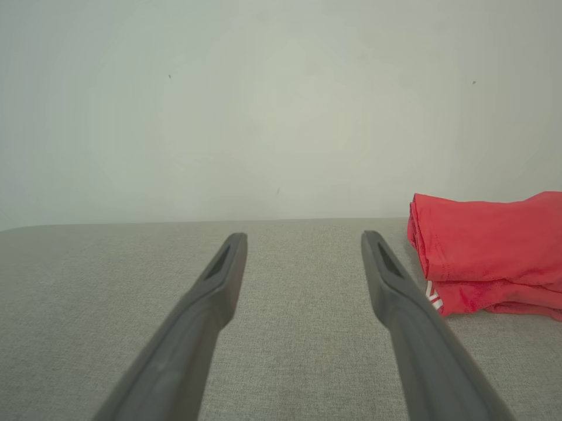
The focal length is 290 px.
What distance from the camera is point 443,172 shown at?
0.574 meters

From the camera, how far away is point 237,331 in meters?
0.260

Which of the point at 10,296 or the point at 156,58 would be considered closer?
the point at 10,296

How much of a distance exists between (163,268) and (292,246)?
0.546ft

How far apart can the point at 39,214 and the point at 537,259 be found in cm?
103.3

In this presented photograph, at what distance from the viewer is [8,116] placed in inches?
27.91

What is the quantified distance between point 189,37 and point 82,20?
0.719 feet

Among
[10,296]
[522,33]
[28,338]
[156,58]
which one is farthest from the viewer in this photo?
[156,58]

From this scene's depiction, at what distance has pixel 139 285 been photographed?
34.3 cm

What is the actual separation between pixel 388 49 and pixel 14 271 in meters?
0.687

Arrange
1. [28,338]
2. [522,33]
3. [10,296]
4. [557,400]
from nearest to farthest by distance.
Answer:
[557,400] → [28,338] → [10,296] → [522,33]

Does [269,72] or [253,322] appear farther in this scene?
[269,72]

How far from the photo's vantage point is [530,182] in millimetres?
545

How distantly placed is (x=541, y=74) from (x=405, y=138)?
26.8cm

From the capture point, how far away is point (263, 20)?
1.783ft

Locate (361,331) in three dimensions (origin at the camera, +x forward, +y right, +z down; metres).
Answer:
(0.243, 0.072, 0.109)

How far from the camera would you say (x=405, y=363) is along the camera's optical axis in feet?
0.211

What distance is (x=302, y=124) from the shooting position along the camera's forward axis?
59.5 centimetres

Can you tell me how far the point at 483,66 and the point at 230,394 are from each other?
0.647 meters

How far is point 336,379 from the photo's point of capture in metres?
0.206

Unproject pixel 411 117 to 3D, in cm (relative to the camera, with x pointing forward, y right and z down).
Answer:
(55.2, 25.6, -18.4)

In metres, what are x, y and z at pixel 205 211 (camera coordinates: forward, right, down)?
(0.705, -0.179, 0.004)

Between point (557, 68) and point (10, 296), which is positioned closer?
point (10, 296)
